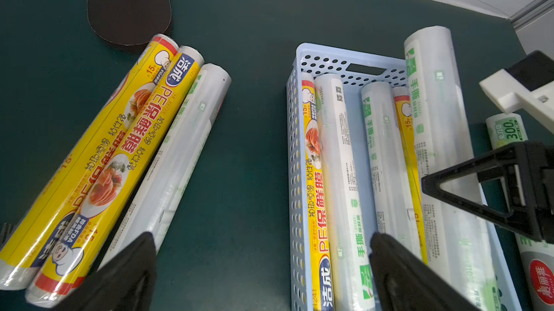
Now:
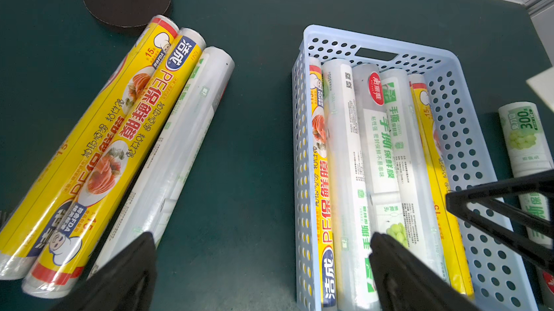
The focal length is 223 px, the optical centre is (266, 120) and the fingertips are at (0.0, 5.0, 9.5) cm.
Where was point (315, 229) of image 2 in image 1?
[308, 238]
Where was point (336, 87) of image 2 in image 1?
[328, 100]
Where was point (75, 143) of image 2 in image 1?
[78, 157]
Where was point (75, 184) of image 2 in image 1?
[78, 197]
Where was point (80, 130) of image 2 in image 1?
[84, 144]
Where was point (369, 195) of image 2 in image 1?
[362, 205]
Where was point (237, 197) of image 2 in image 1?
[234, 208]
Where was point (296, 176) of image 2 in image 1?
[291, 187]
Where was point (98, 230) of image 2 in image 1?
[99, 241]
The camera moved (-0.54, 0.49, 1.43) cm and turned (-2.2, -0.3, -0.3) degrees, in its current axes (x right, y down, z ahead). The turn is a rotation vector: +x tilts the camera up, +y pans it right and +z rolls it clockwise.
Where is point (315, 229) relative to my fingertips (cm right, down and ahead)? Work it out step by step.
Match in image 1: (308, 238)
Lens distortion: small
Corrected for the turn = (308, 238) rotated by (2.2, 0.3, 0.3) degrees = (308, 228)
Parallax in x = 308 − 315 = -7 px, too small to triangulate
Depth ≈ 22.0 cm
Right of the camera ≈ 4.9 cm
Down from the camera ≈ 10.1 cm
From the fingertips = (right, down, depth) − fingertips = (4.9, 10.1, 22.0) − (0.0, 5.0, 9.5) = (4.9, 5.1, 12.5) cm
Is that point where the fingertips would close? no
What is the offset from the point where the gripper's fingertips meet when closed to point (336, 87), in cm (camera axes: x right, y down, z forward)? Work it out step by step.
Match in image 1: (328, 100)
Lens distortion: small
Corrected for the turn = (328, 100) rotated by (2.2, 0.3, 0.3) degrees = (330, 92)
Parallax in x = 330 − 336 = -6 px, too small to triangulate
Depth ≈ 32.5 cm
Right of the camera ≈ 10.3 cm
Down from the camera ≈ -4.6 cm
From the fingertips = (right, down, depth) − fingertips = (10.3, -4.6, 32.5) − (0.0, 5.0, 9.5) = (10.3, -9.6, 23.0) cm
Is that point where the fingertips would close? no
